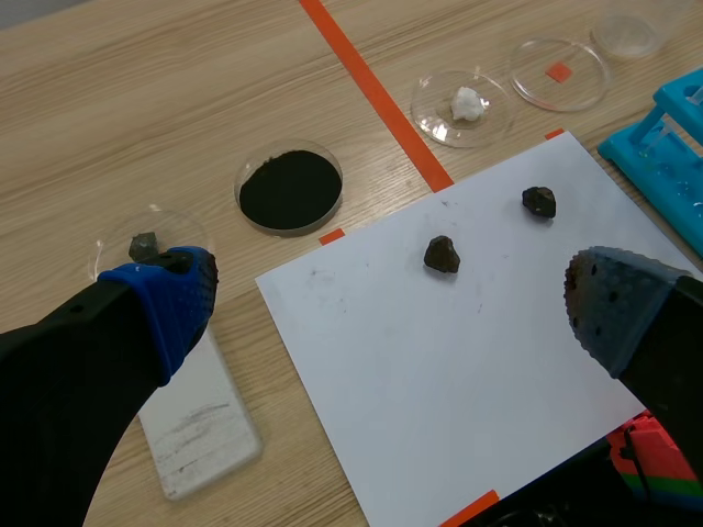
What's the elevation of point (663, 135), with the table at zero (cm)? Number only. 1.9
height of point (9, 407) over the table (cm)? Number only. 24.3
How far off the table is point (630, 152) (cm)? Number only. 1.8
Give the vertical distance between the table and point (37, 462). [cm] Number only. 23.5
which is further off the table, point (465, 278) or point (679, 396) point (679, 396)
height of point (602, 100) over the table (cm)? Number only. 0.0
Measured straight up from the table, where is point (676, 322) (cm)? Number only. 22.6
